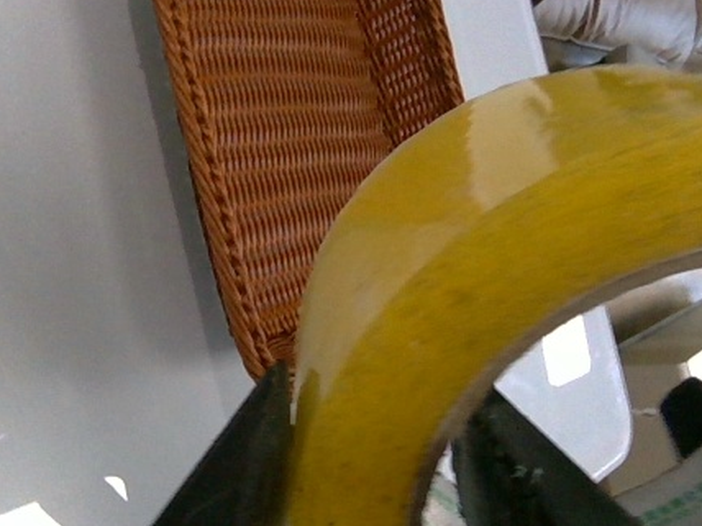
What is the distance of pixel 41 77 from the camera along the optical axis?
35.2 centimetres

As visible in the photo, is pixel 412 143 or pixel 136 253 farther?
pixel 136 253

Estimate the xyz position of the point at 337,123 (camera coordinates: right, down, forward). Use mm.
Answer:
(-11, -102, 477)

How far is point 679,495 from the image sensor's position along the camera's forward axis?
133 millimetres

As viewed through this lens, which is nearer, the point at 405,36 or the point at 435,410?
the point at 435,410

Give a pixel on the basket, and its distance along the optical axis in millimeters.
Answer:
(299,76), 463 millimeters

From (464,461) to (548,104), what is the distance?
53 mm

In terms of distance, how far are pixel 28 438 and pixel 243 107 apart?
235 mm

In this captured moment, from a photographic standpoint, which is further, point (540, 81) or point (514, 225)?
point (540, 81)

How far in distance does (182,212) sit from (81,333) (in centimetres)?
9.5

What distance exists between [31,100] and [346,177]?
215 millimetres

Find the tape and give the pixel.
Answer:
(478,338)

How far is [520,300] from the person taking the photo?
7.2cm

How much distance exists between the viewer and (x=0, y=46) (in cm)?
34.1

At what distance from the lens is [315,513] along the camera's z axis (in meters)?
0.08

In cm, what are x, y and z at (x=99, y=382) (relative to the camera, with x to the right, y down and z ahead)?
(-13.4, 6.4, 34.1)

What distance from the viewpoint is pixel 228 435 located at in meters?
0.08

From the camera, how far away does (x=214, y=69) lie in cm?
41.4

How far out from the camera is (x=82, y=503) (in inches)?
12.77
